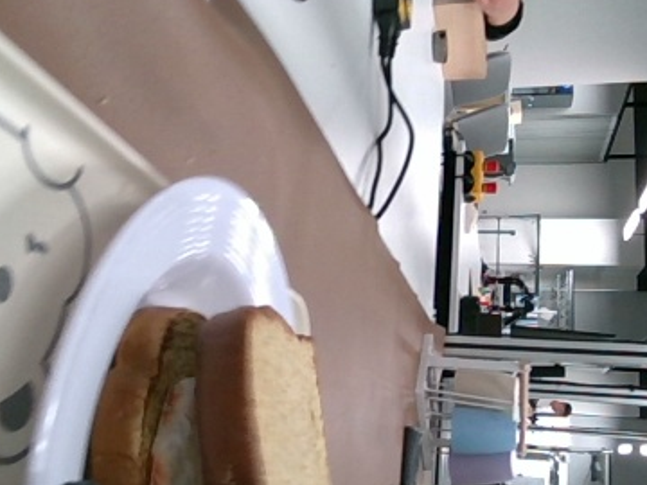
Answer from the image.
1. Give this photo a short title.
Bread on a Plate in a Workspace
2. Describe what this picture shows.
A sideways view of a white plate with bread on it, resting on a brown surface, with a white table, a black cable and a bright workspace in the background.
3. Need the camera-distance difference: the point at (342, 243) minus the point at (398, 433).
-32.7 cm
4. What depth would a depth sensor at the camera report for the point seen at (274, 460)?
21.6 cm
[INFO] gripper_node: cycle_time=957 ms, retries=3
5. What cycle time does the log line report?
The log line reports a cycle time of 957 ms.
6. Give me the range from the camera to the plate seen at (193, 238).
26.3 cm
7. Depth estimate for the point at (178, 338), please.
24.9 cm
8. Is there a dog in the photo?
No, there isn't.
